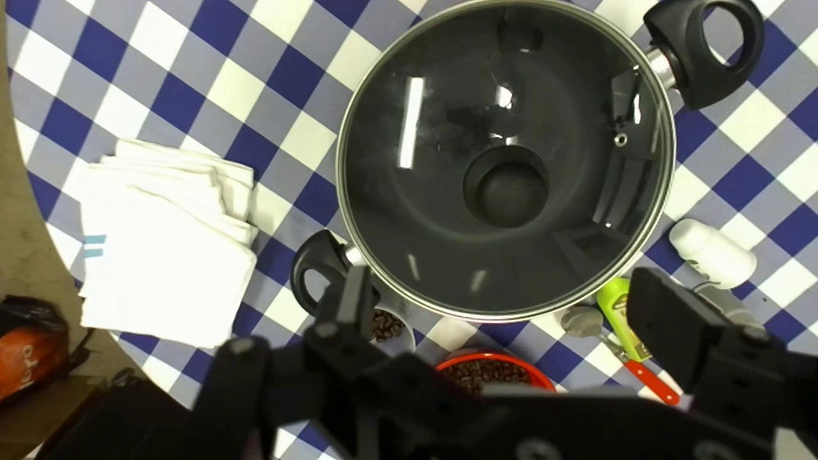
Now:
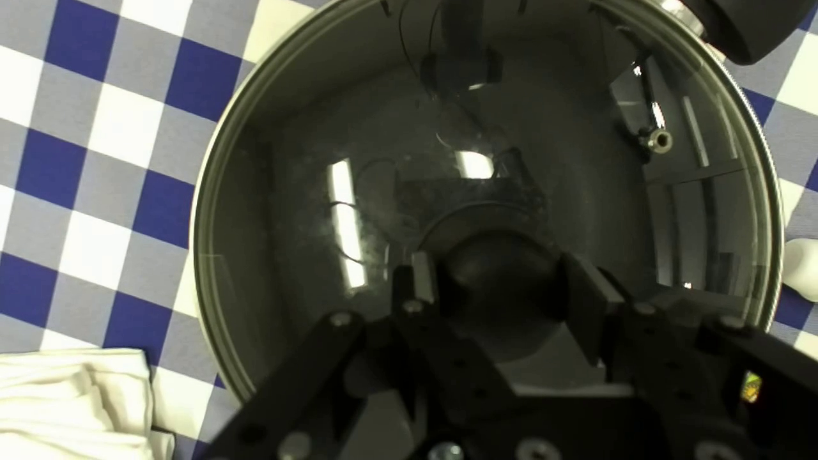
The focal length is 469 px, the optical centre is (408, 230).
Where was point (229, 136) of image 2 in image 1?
[384, 61]
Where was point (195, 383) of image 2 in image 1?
[280, 200]
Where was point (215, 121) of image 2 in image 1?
[346, 24]
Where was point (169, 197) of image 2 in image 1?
[298, 68]
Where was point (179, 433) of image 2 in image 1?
[261, 229]
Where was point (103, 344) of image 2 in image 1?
[226, 157]
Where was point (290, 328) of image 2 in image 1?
[377, 183]
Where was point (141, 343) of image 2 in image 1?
[251, 163]
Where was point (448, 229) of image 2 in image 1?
[498, 155]
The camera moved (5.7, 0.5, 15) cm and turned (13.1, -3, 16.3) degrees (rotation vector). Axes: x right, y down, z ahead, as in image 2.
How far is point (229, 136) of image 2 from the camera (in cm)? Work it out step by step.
In image 1: (384, 61)
Lens distortion: small
Corrected for the turn = (384, 61) rotated by (-13.1, 3, -16.3) degrees = (380, 183)
Shift in x = 380 − 229 = 151 px
Pixels from centre = 380 − 408 = -28 px
Depth = (focal length × move right − pixels from centre × move ahead) ÷ shift = (469 × 5.7 − (-28) × 15) ÷ 151 = (2673.3 − (-420)) ÷ 151 = 3093.3 ÷ 151 = 20.5 cm
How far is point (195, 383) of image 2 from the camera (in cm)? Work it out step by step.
In image 1: (280, 200)
Lens distortion: small
Corrected for the turn = (280, 200) rotated by (-13.1, 3, -16.3) degrees = (316, 340)
Shift in x = 316 − 195 = 121 px
Pixels from centre = 316 − 408 = -92 px
Depth = (focal length × move right − pixels from centre × move ahead) ÷ shift = (469 × 5.7 − (-92) × 15) ÷ 121 = (2673.3 − (-1380)) ÷ 121 = 4053.3 ÷ 121 = 33.5 cm
